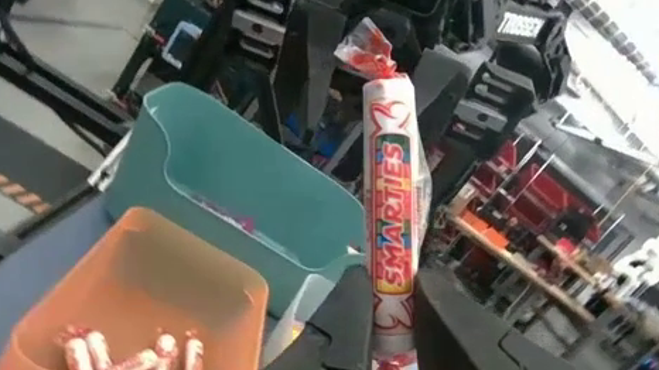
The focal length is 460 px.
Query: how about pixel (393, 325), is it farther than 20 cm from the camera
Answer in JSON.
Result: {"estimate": false}
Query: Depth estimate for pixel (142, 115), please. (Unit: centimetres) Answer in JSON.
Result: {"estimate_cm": 40.9}
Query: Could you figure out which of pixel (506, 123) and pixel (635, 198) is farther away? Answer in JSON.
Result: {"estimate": "pixel (635, 198)"}
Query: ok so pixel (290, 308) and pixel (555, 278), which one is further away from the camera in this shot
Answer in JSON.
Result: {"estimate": "pixel (555, 278)"}
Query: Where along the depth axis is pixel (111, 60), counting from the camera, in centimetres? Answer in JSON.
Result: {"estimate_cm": 349.9}
